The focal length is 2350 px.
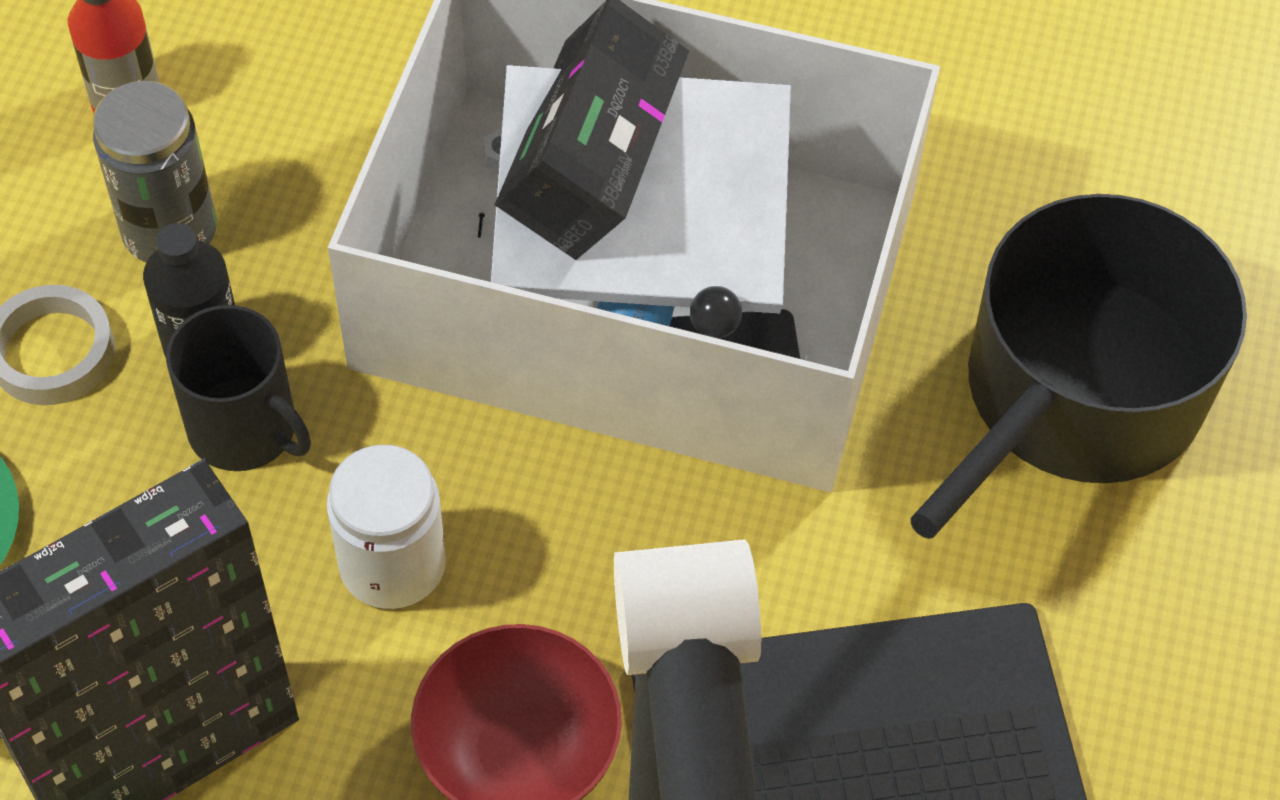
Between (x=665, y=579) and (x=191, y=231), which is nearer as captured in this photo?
(x=665, y=579)

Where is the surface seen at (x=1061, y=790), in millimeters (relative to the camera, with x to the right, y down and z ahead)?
(305, 282, 1697)

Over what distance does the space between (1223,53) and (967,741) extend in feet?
2.347

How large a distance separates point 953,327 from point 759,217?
0.210 metres

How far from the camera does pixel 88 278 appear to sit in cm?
192.3

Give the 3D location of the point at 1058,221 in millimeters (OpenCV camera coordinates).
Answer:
(332, -142, 1863)

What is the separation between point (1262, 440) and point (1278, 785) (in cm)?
29.3

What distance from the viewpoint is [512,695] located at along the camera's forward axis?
5.686 feet

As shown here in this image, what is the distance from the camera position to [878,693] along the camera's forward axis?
1.733 meters

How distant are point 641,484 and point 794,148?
334 mm

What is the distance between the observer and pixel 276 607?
1.772 m

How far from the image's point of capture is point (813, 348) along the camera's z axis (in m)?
1.899

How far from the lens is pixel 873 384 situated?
188.6 centimetres

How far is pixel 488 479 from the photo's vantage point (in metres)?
1.833

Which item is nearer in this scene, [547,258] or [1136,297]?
[547,258]

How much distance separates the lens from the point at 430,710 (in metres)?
1.699
